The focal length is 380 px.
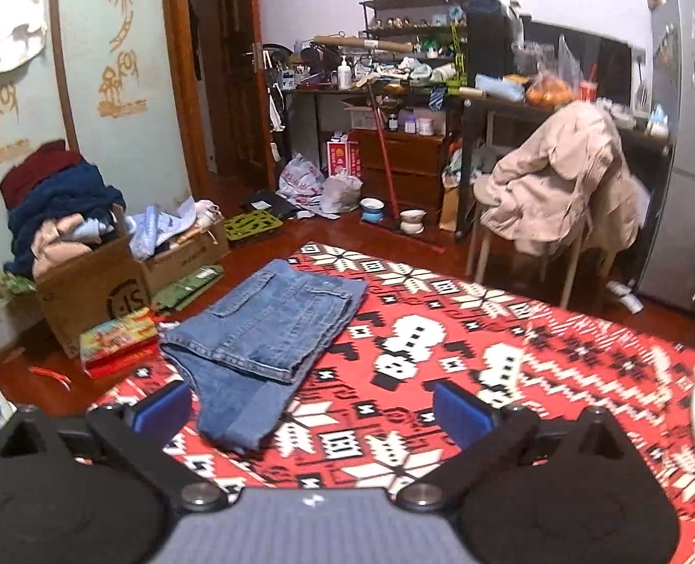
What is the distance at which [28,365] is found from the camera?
1.118 m

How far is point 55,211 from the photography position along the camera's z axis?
3.419ft

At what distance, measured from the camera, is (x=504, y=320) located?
1.789ft

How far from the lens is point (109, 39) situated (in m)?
1.214

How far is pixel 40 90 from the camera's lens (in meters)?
1.028

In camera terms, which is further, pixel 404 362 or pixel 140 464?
pixel 404 362

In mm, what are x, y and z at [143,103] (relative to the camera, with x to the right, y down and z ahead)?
(-972, -886, 1505)

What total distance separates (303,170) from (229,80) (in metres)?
1.072

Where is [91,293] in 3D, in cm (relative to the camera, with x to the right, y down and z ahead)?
(-95.1, 3.7, 118.2)

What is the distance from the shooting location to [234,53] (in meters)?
2.263

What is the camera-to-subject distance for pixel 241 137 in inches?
101.00

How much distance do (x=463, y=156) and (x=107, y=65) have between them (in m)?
1.730

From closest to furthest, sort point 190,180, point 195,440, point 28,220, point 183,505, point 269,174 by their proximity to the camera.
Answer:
point 183,505 → point 195,440 → point 28,220 → point 190,180 → point 269,174

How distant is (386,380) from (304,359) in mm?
106

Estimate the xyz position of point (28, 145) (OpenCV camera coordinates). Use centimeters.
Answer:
(-129.1, -58.8, 106.5)

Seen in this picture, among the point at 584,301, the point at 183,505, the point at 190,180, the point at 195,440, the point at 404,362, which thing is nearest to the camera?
the point at 183,505

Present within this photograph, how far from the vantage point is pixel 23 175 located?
1.018 meters

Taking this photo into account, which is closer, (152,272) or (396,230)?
(152,272)

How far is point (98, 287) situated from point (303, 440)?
1216 millimetres

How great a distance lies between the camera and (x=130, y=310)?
4.455 feet

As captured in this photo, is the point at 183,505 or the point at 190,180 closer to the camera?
the point at 183,505

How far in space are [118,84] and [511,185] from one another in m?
1.720

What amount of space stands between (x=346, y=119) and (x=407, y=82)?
702 mm
